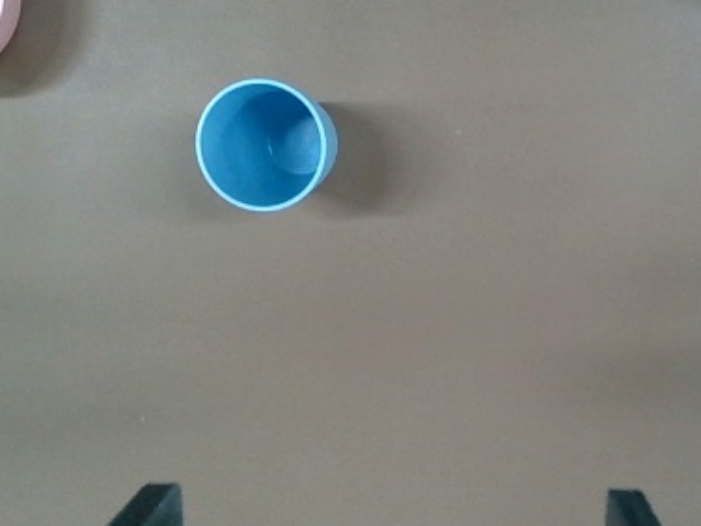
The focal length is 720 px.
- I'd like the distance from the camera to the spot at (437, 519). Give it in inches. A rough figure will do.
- The camera is 23 in from the spot at (437, 519).
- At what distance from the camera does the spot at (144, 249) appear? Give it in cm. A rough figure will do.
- That's 58 cm.
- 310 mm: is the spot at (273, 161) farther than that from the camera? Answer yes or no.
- yes
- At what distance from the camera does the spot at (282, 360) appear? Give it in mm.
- Its depth is about 579 mm.
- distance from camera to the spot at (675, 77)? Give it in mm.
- About 491 mm.
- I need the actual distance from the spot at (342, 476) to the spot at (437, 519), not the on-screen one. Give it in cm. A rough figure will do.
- That's roughly 8 cm.
